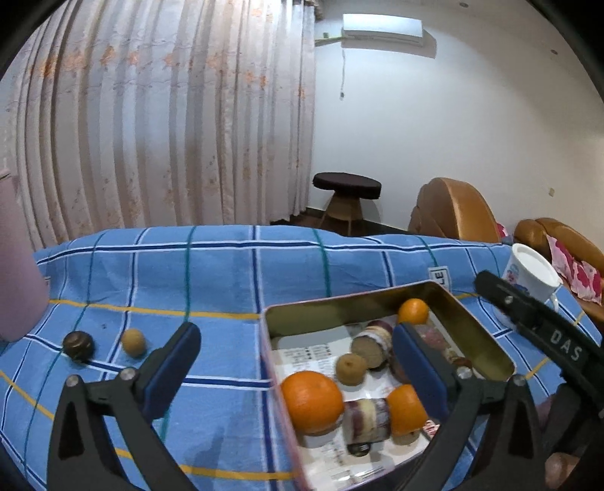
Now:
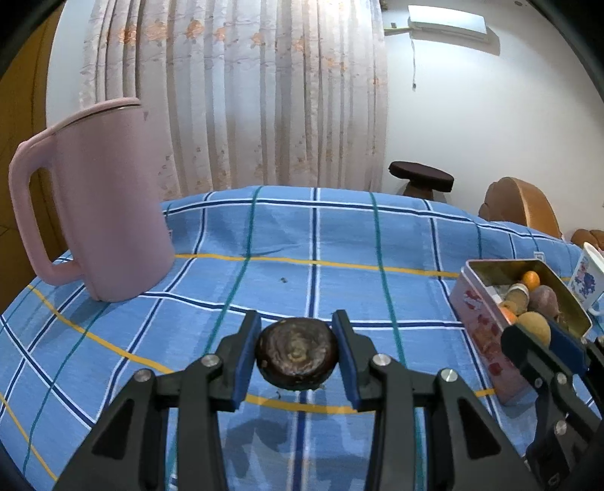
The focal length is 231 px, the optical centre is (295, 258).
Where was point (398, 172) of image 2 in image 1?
[322, 183]
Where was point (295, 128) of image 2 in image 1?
[206, 149]
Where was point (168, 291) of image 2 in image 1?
[36, 334]
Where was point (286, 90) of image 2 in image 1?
[197, 110]
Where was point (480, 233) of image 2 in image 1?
[327, 258]
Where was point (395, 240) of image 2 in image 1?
[203, 281]
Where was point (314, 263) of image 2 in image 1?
[127, 309]
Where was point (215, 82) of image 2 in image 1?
[125, 110]
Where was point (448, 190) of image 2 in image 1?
[376, 196]
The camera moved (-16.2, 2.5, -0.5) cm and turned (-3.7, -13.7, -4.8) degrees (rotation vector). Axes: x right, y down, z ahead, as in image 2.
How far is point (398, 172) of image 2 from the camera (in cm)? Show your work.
Same point in image 1: (322, 183)
Lens distortion: too large to triangulate
Depth by eye ≈ 170.3 cm
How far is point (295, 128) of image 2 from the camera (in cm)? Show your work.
Same point in image 1: (206, 149)
Lens distortion: too large to triangulate
Depth by eye ≈ 112.2 cm
